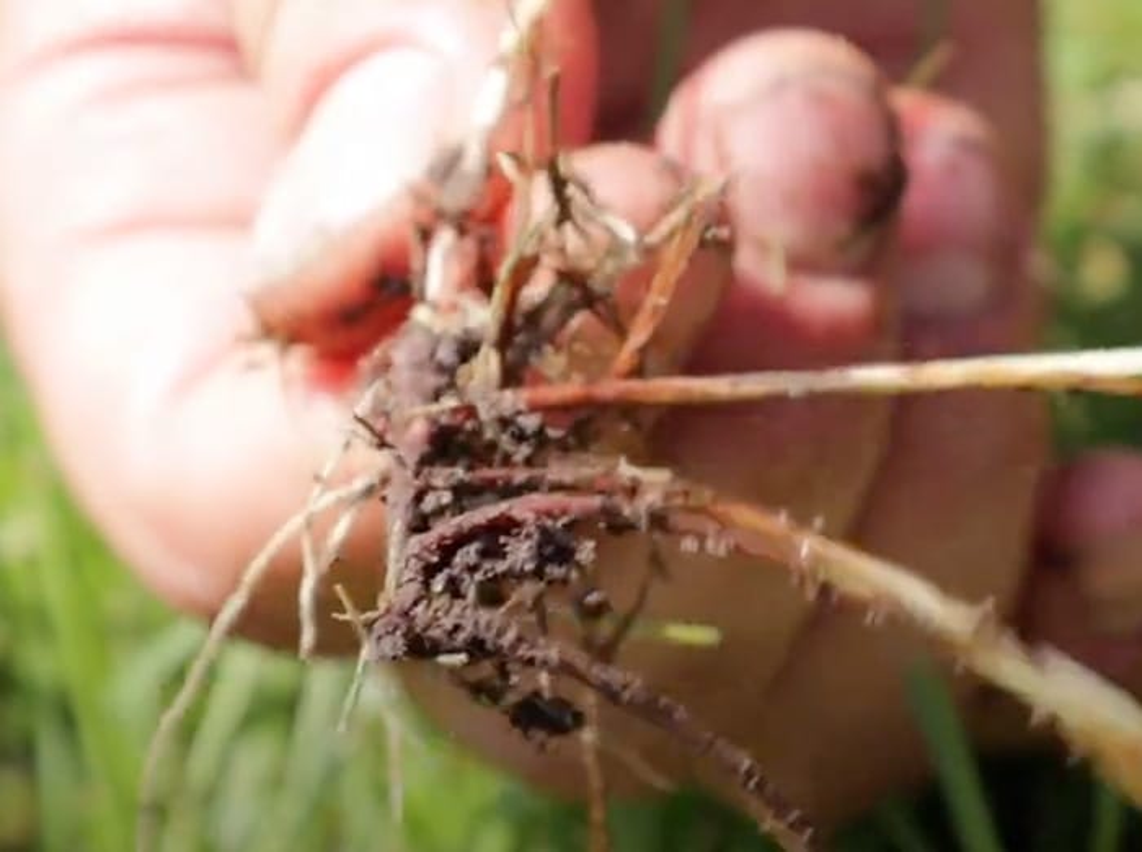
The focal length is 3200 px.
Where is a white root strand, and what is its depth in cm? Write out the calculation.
Location: (217, 643)
Edge pixels: (136, 846), (371, 474)
Size in pixels = sqrt((371 - 136)^2 + (846 - 474)^2) = 440 px
Real size ≈ 3.3 cm
Depth = focal length * real size / size in pixels = 3200 * 3.3 / 440 = 24.0 cm
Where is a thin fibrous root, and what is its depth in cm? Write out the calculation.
Location: (336, 536)
Edge pixels: (300, 656), (372, 382)
Size in pixels = sqrt((372 - 300)^2 + (656 - 382)^2) = 283 px
Real size ≈ 2.1 cm
Depth = focal length * real size / size in pixels = 3200 * 2.1 / 283 = 23.7 cm
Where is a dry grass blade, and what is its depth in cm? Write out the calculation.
Location: (664, 283)
Edge pixels: (619, 377), (708, 188)
Size in pixels = sqrt((708 - 619)^2 + (377 - 188)^2) = 209 px
Real size ≈ 1.6 cm
Depth = focal length * real size / size in pixels = 3200 * 1.6 / 209 = 24.5 cm
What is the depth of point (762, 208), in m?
0.273
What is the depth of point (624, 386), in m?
0.236
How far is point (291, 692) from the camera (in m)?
0.347
